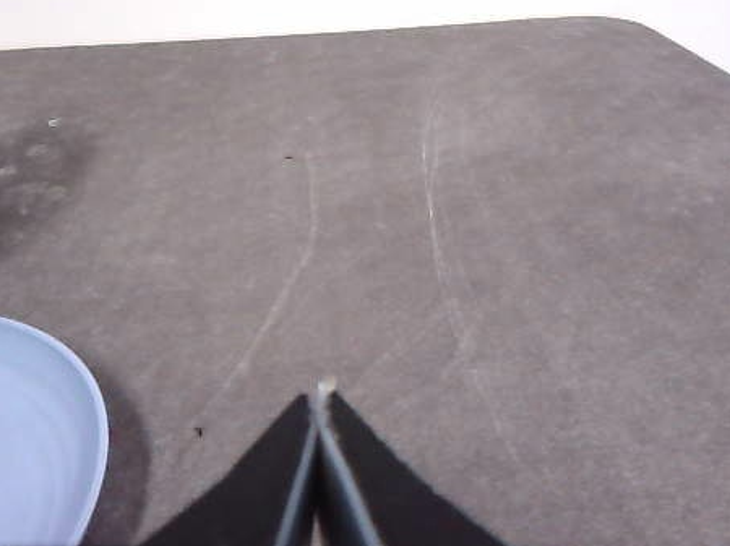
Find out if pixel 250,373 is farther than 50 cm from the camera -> No
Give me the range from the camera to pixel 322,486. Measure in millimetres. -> 113 mm
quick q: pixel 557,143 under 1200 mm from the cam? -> Yes
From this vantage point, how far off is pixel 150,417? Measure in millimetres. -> 289 mm
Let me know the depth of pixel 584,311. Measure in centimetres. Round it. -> 35 cm
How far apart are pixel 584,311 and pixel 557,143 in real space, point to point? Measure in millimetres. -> 187 mm
